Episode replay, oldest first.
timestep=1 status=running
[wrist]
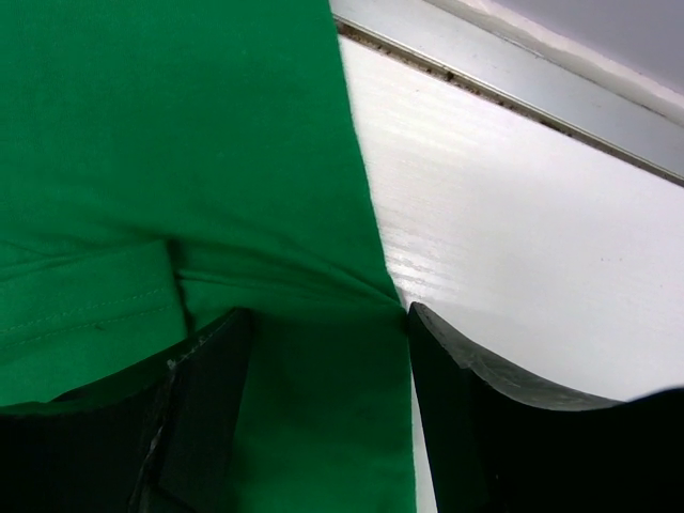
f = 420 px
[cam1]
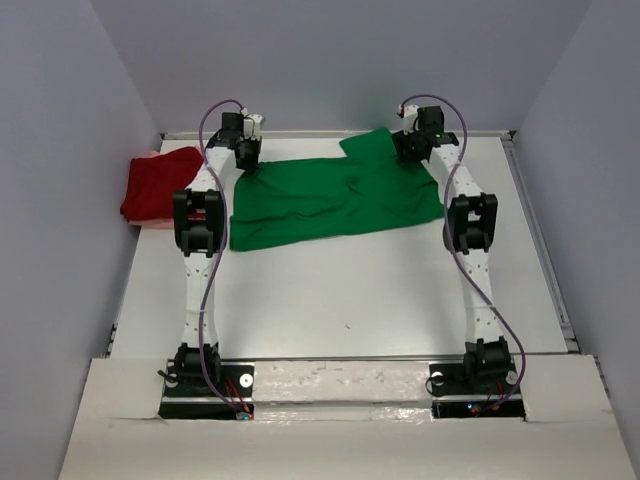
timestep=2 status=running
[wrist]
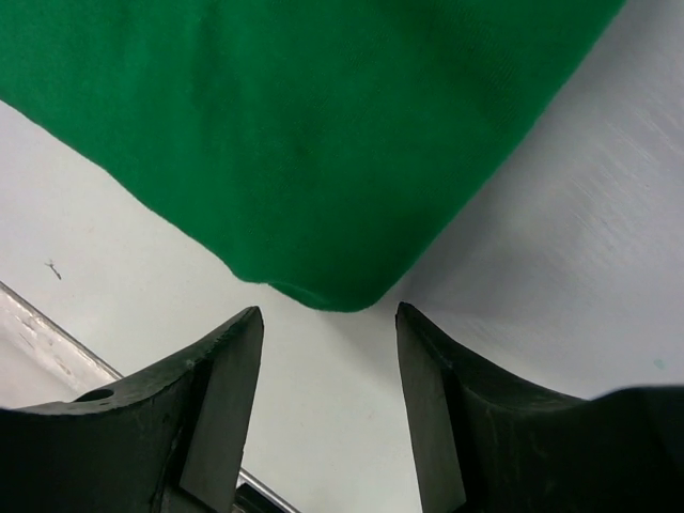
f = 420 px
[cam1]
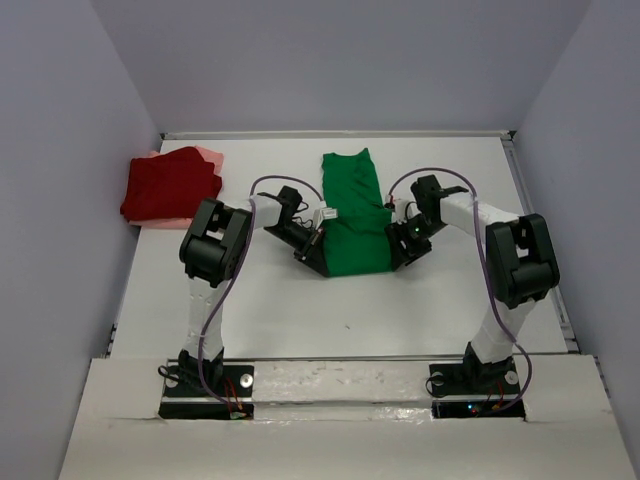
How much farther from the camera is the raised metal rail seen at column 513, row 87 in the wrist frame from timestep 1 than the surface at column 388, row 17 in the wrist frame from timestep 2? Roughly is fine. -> 8 cm
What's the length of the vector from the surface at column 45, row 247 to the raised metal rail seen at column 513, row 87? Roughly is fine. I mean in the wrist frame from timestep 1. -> ~18 cm
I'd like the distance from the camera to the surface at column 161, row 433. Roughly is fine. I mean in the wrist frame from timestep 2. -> ~7 cm
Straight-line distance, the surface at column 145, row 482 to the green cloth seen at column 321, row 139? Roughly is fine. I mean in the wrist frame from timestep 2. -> ~9 cm
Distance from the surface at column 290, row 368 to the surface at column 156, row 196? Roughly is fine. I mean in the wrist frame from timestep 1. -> ~8 cm
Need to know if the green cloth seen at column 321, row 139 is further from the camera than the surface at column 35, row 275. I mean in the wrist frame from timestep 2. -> No
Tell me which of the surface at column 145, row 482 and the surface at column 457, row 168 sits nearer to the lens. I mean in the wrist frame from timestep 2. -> The surface at column 145, row 482
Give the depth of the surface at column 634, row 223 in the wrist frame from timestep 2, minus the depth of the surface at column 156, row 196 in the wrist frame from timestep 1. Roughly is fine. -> -4 cm
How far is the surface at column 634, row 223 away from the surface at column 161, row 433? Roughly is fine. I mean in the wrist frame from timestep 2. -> ~12 cm
